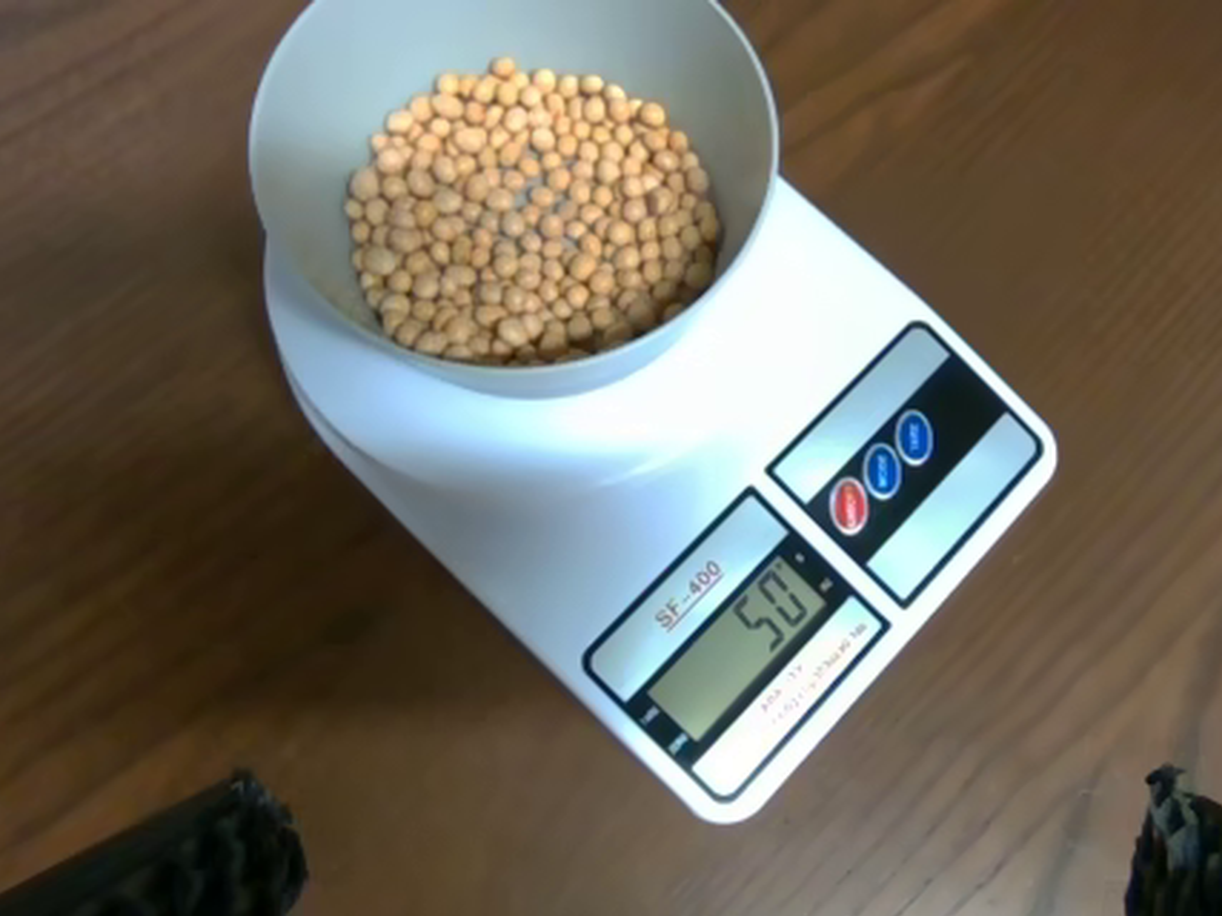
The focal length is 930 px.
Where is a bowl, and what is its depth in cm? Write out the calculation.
Position in the image: (362, 55)
Opposite edges: (256, 198), (765, 198)
Span in pixels = 765 - 256 = 509 px
True span: about 11.5 cm
Depth = focal length * true span / span in pixels = 930 * 11.5 / 509 = 21.0 cm
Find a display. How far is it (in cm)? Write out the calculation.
Position in the image: (776, 605)
Opposite edges: (670, 716), (803, 578)
Span in pixels = sqrt((803 - 670)^2 + (716 - 578)^2) = 192 px
True span: about 5.2 cm
Depth = focal length * true span / span in pixels = 930 * 5.2 / 192 = 25.2 cm
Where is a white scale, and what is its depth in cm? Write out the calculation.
Position in the image: (719, 519)
Opposite edges: (462, 582), (826, 218)
Span in pixels = sqrt((826 - 462)^2 + (582 - 218)^2) = 515 px
True span: about 15.2 cm
Depth = focal length * true span / span in pixels = 930 * 15.2 / 515 = 27.4 cm
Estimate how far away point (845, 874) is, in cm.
25.6
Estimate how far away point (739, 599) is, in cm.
25.4
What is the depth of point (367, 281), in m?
0.232
